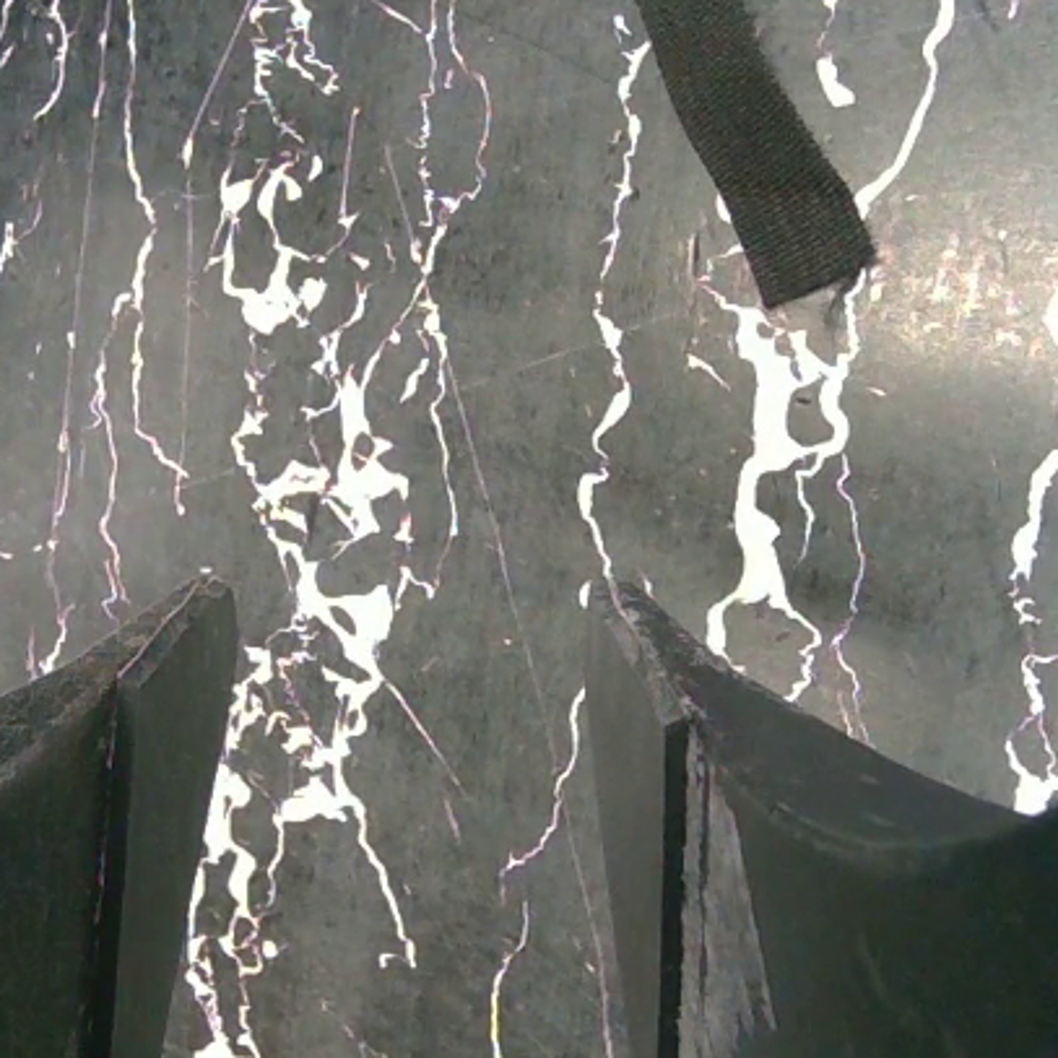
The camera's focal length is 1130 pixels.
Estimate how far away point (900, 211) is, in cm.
22.5
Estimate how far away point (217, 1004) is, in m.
0.310
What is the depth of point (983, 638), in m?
0.224
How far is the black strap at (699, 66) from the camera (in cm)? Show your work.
Real size ≈ 2.0 cm
Edge pixels: (665, 82), (757, 40)
Apparent size = √((757 − 665)² + (82 − 40)²) = 101 px
Distance from the camera = focal length × real size ÷ apparent size = 1130 × 2.0 ÷ 101 = 22.4 cm
